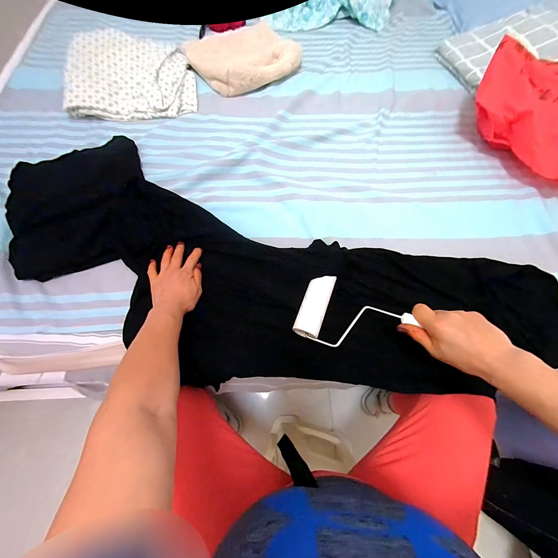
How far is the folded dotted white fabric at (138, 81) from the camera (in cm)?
65.5
